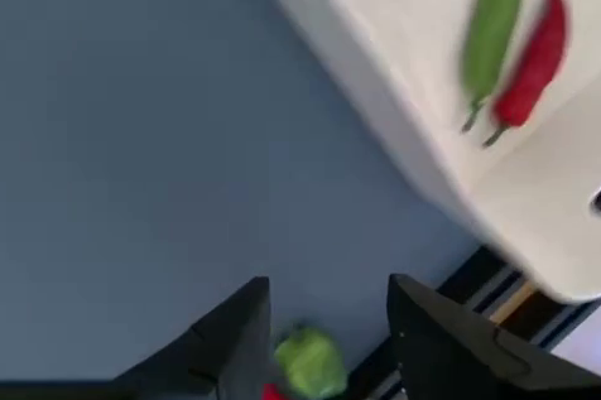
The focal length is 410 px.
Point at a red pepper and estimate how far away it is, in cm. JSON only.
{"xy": [535, 57], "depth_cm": 17.5}
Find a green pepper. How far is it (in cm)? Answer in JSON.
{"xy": [490, 44], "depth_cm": 16.7}
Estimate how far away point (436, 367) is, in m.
0.080
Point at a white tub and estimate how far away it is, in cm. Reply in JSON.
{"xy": [453, 140], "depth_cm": 18.9}
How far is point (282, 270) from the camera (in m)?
0.196
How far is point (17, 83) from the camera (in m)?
0.144
